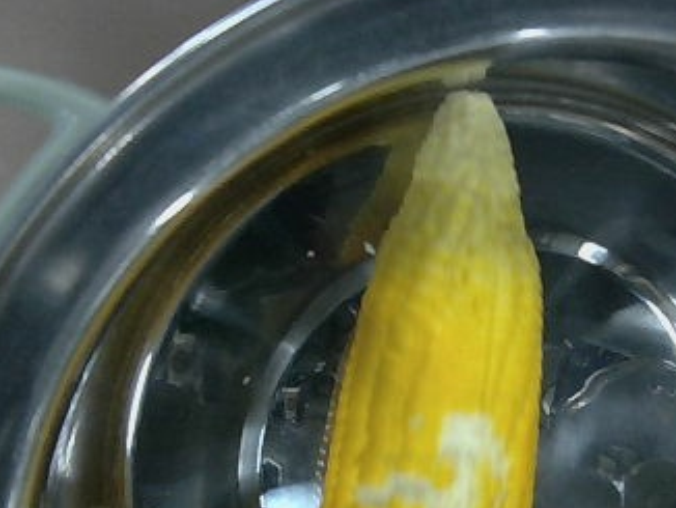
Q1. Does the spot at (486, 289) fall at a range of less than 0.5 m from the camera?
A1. yes

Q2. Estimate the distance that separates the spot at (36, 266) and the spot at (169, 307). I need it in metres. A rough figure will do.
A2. about 0.07 m

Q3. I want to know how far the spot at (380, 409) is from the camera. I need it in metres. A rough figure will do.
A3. about 0.21 m

